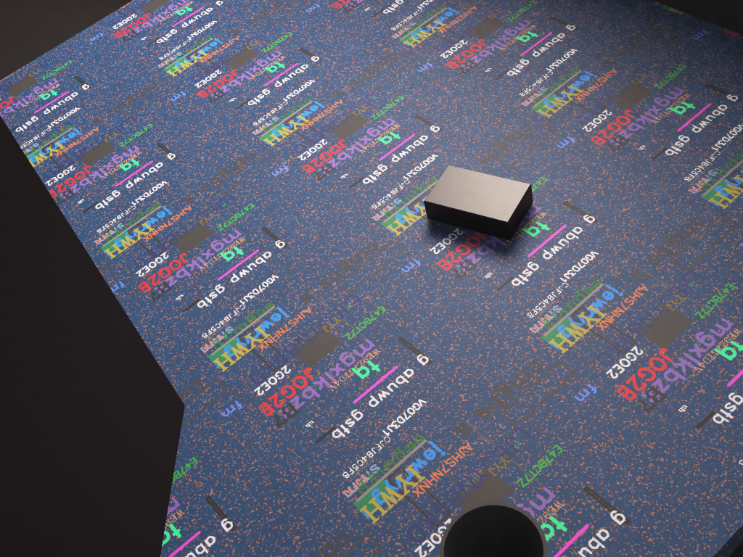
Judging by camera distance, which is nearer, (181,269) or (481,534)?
(481,534)

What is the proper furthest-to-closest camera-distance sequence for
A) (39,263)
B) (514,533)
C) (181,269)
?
(181,269), (514,533), (39,263)

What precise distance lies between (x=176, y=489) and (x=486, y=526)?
0.973ft

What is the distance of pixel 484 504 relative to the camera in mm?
700

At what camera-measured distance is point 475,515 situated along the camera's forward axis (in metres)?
0.704

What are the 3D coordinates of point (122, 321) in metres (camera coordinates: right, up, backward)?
(-0.183, -0.032, -0.697)

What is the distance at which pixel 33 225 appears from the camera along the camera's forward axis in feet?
1.921

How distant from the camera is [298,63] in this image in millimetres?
1241

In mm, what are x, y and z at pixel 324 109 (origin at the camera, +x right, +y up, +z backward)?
(-58, 208, -1167)

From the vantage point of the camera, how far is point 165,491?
2.411 ft

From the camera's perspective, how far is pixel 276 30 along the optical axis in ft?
4.275

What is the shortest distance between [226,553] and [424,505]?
6.79 inches

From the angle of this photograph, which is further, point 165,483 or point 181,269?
point 181,269

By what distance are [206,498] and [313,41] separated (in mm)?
670

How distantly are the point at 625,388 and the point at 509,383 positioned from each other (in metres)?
0.100

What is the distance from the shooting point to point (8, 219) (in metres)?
0.557

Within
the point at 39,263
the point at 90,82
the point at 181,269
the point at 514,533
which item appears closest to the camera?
the point at 39,263

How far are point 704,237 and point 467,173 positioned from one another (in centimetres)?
24.7

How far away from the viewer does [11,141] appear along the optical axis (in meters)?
0.573

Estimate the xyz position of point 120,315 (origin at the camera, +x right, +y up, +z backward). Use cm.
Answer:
(-18.4, -2.7, -69.3)

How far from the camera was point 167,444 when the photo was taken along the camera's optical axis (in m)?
0.749

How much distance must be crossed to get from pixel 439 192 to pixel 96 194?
0.433 m
